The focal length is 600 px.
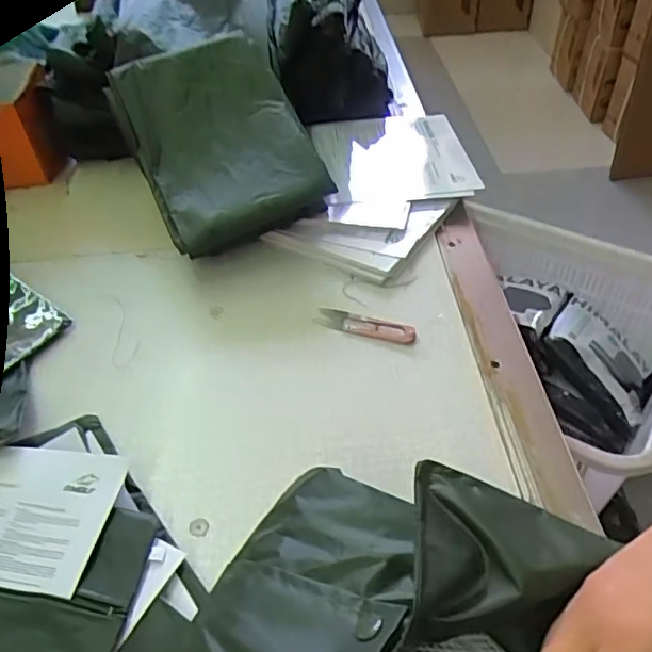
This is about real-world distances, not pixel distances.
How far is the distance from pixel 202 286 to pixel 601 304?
115.2 centimetres

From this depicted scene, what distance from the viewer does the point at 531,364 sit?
52.8 cm

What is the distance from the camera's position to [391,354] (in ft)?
1.824

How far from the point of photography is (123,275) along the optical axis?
0.658 meters

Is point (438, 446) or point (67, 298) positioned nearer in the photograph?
point (438, 446)

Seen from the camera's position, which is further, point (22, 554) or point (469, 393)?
point (469, 393)

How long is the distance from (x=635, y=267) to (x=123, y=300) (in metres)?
1.206

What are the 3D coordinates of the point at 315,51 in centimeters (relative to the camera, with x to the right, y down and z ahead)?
(-1.3, -34.7, 75.9)

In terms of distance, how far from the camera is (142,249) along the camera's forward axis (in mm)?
691

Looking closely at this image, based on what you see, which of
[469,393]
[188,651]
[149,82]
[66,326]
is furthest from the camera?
[149,82]

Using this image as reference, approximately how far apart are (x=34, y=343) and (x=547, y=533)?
1.610 feet

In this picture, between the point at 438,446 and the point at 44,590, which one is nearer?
the point at 44,590

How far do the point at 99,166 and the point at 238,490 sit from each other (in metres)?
0.545

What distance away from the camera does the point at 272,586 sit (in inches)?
12.55

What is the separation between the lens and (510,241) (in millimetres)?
1481

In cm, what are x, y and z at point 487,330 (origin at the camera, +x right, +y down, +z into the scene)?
(15.5, 0.5, 57.5)

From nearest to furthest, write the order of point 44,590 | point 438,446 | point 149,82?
point 44,590, point 438,446, point 149,82

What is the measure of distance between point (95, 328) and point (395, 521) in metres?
0.401

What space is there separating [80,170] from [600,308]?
3.941 ft

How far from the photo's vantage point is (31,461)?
0.466 meters

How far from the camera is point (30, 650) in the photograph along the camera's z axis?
36.8cm

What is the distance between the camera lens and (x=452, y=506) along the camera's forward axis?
0.981ft

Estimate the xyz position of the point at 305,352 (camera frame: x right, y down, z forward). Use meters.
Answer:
(-0.020, 0.025, 0.569)
